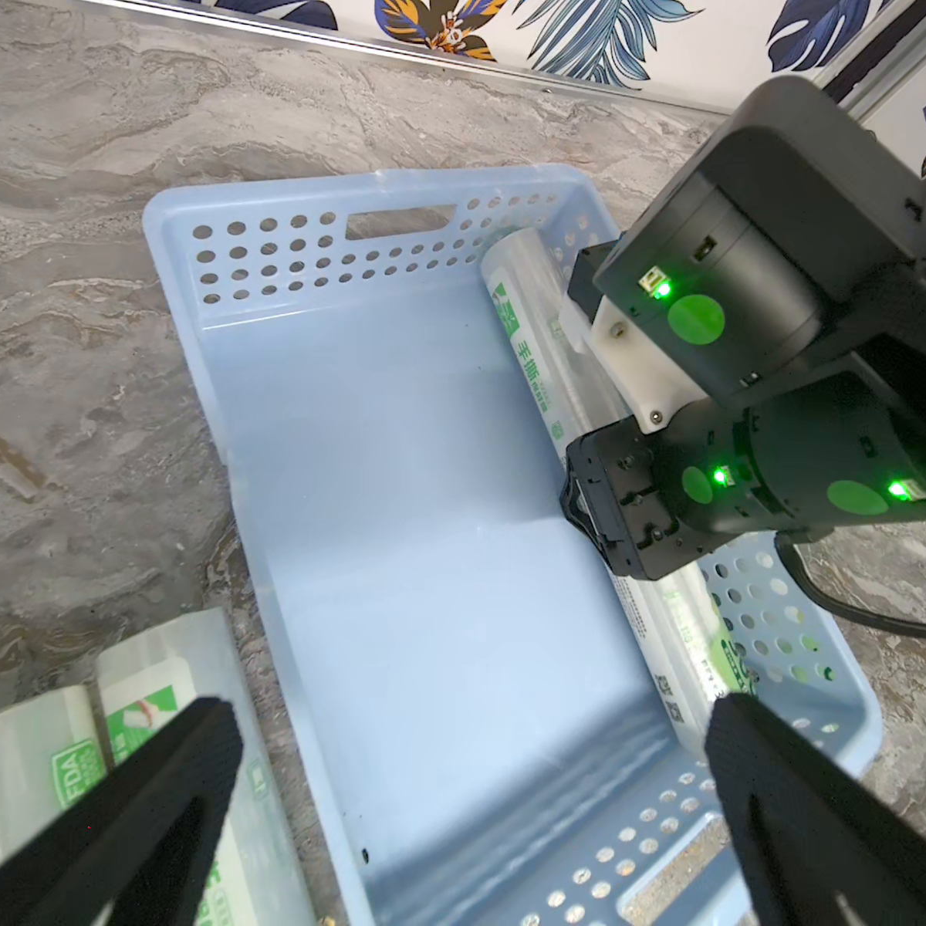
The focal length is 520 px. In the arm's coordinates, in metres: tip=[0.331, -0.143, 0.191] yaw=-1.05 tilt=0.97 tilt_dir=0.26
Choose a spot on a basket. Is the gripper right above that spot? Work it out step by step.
Basket: pixel (509, 789)
Where the gripper would land: (341, 717)
Error right in the image ≈ 0.087 m
Error up in the image ≈ -0.031 m
Image right, in the arm's axes = (cos(yaw), sin(yaw)) = (cos(-1.05), sin(-1.05)) = (0.498, -0.867)
Image up, in the arm's axes = (-sin(yaw), cos(yaw)) = (0.867, 0.498)
Move = error right × image right + error up × image up = 0.087 × (0.498, -0.867) + (-0.031) × (0.867, 0.498) = (0.016, -0.091) m
Target = tip + move = (0.331, -0.143) + (0.016, -0.091) = (0.347, -0.234) m
Distance to move = √(0.016² + (-0.091)²) = 0.092 m
Lined up (within 0.02 m)? 0.092 ≥ 0.02, so no
